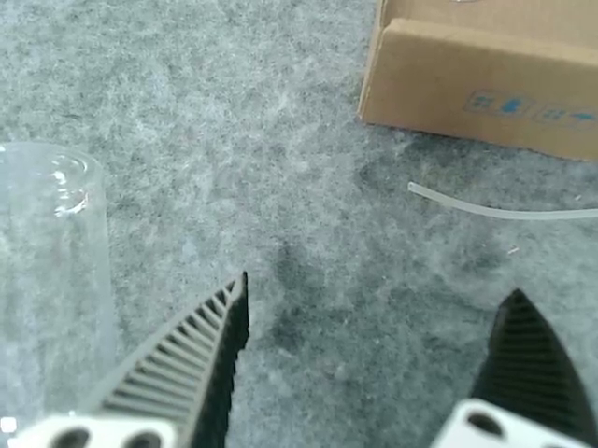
How far from the camera would you say the point at (455,182) is (cm)? Reply in plain English. The point at (455,182) sits about 15.1 centimetres away.
Measure how far the point at (577,219) and the point at (202,82) are from each other. In cm, please. Reply in plain English. The distance is about 14.6 centimetres.
How far is the point at (569,142) from where the picture was taken (cm)? Reply in plain English. Around 13.9 centimetres.
Please tell me the depth of the point at (182,147) as seen from the camera. In cm, please. Reply in plain English. The point at (182,147) sits about 16.2 centimetres away.
